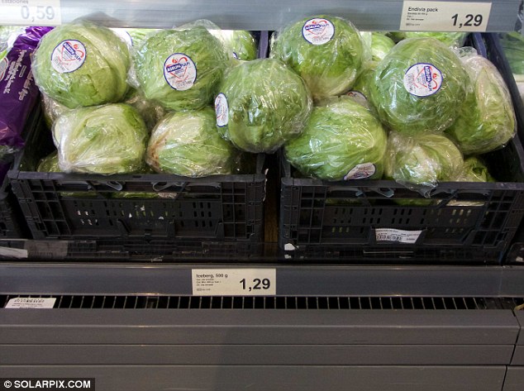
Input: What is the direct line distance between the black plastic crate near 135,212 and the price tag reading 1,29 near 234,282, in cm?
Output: Approximately 19.9 cm
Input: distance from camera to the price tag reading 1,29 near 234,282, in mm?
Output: Approximately 1317 mm
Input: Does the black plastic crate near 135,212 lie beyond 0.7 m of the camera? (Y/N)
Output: Y
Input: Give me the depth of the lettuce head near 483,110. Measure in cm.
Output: Approximately 125.9 cm
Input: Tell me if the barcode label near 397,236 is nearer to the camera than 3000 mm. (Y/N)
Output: Y
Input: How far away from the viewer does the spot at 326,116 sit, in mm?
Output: Approximately 1230 mm
